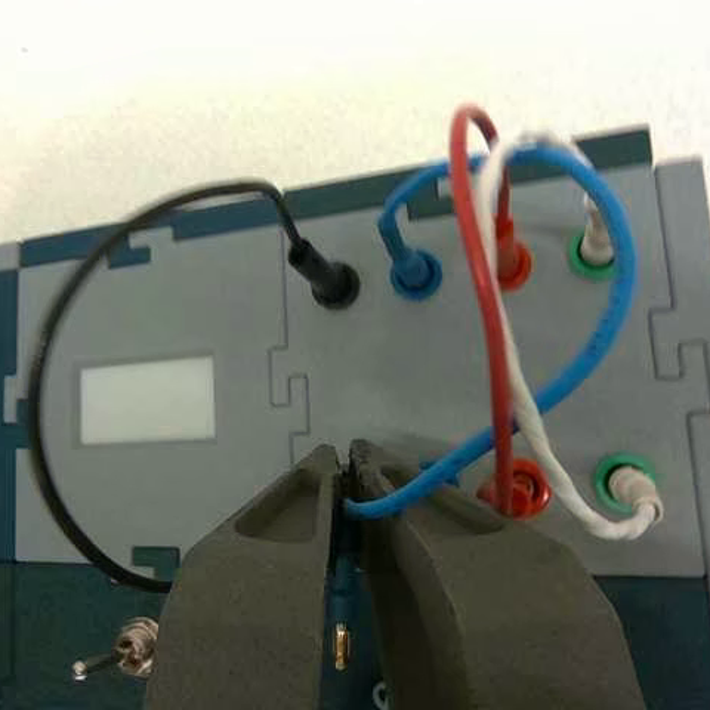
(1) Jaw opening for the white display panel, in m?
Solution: 0.025 m
